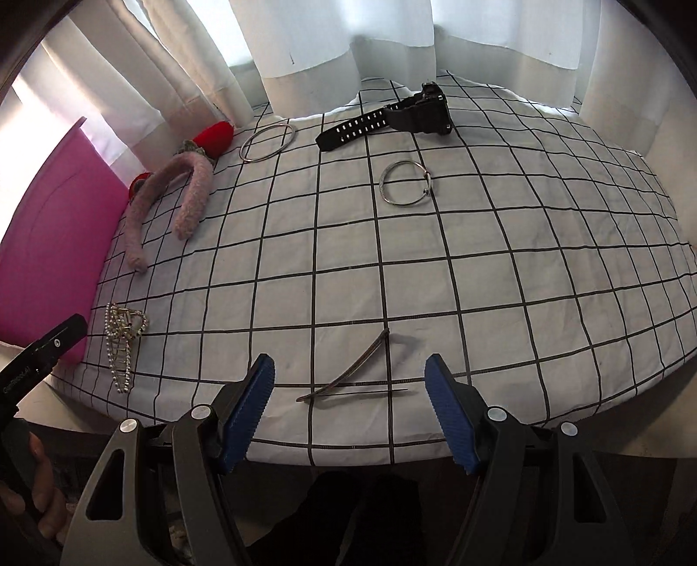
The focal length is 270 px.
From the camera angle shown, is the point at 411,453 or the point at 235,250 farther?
the point at 235,250

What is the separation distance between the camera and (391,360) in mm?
159

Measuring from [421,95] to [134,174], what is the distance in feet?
1.680

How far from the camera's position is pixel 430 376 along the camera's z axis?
10.9 cm

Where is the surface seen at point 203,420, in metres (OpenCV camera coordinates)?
(-0.045, 0.037, 0.068)

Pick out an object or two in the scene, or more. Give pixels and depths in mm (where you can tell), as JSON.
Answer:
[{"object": "smaller ring bracelet", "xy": [407, 187]}, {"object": "thin metal hair clip", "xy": [346, 374], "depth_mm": 161}, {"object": "silver bangle", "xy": [268, 142]}, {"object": "black watch", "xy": [392, 118], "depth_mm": 214}]

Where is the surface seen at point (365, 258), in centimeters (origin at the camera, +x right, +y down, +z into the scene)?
(1.2, -2.9, 18.9)

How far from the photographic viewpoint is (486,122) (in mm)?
224

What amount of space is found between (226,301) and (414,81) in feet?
1.092

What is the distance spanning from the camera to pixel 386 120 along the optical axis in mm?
231

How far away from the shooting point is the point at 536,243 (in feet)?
0.544

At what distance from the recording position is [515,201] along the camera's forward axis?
0.597ft

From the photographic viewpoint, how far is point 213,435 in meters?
0.067

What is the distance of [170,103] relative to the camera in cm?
26.0

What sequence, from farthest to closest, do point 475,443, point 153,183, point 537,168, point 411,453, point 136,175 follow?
1. point 136,175
2. point 153,183
3. point 537,168
4. point 411,453
5. point 475,443

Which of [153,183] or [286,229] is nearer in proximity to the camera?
[286,229]

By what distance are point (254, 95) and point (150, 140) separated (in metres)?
0.188

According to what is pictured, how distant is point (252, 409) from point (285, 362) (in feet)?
0.286
